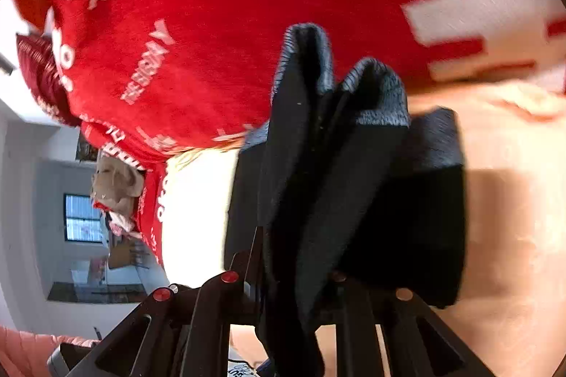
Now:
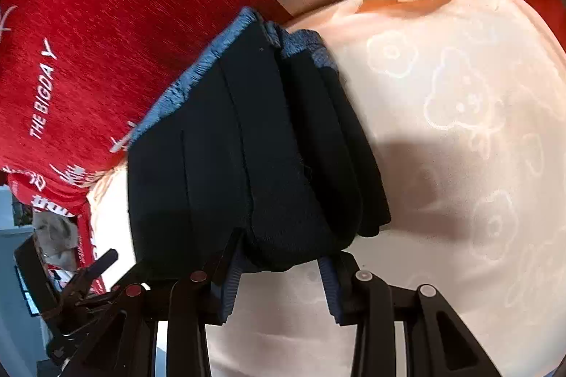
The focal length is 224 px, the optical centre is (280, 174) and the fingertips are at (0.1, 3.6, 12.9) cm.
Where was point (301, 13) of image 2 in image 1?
[444, 82]
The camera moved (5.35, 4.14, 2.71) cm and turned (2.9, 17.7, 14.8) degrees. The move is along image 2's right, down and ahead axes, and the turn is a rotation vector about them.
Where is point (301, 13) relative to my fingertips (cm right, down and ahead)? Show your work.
Match in image 1: (444, 82)
Lens distortion: significant, but it mostly cancels in the depth
With the camera's turn undone = (444, 82) rotated by (-2.9, -17.7, -14.8) degrees = (332, 82)
Disparity in y = 82 - 13 = 69 px
Pixels from centre = 82 - 174 = -92 px
Depth = (focal length · move down - pixels from centre · move ahead) / disparity = (224 · 4.14 - (-92) · 2.71) / 69 = (927.36 - (-249.32)) / 69 = 1176.68 / 69 = 17.1 cm
Right of the camera ≈ 2.0 cm
Down from the camera ≈ -15.3 cm
From the fingertips = (right, down, depth) - fingertips = (2.0, -15.3, 17.1) - (0.1, 3.6, 12.9) = (1.9, -18.9, 4.2) cm
Between the fingers? no
